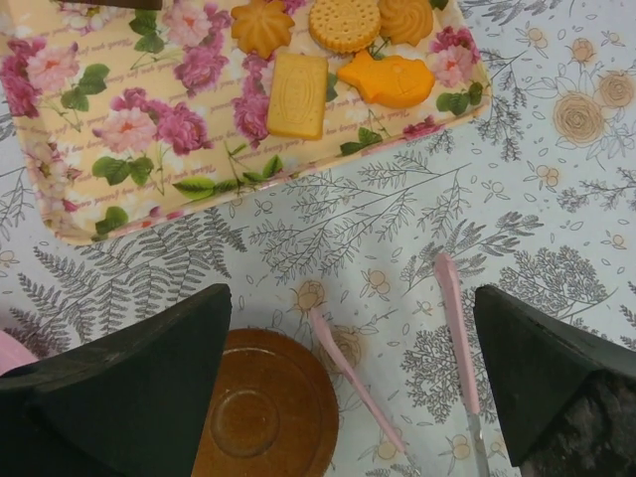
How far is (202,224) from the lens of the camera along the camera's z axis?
281 millimetres

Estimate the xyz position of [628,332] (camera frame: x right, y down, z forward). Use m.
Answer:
(0.212, 0.064, 0.273)

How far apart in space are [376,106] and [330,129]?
0.117ft

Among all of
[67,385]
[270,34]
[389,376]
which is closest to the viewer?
[67,385]

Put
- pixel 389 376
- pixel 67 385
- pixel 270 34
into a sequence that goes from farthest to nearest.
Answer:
pixel 270 34
pixel 389 376
pixel 67 385

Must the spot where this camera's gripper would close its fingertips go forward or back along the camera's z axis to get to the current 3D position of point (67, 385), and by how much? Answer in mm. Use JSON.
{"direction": "back", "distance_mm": 78}

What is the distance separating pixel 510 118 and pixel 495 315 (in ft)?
0.722

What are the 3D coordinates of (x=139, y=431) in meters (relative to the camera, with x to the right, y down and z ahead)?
(-0.037, 0.040, 0.091)

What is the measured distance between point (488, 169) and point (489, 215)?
3.2 cm

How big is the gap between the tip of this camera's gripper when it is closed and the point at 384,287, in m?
0.132

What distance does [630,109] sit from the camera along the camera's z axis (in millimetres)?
300

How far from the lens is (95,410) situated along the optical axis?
77 millimetres

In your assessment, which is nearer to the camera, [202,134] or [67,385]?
[67,385]

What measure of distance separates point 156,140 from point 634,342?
34.5 cm

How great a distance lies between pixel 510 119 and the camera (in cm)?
29.6

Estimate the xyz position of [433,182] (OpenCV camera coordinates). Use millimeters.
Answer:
(79, -38, 288)

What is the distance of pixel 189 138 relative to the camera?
285 millimetres

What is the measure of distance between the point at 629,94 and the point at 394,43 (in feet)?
0.597

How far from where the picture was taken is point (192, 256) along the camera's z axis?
0.277 meters

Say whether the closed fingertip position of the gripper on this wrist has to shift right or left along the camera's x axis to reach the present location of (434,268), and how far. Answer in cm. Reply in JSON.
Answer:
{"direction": "right", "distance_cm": 6.4}

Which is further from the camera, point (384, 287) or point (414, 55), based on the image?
point (414, 55)

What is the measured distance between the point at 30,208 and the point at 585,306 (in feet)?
1.199

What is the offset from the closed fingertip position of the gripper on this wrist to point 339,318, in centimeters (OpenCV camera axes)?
(0.2, 3.1, 12.4)

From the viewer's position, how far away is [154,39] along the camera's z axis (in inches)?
11.57

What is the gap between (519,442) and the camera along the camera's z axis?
0.106m

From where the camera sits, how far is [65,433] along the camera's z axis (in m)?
0.069
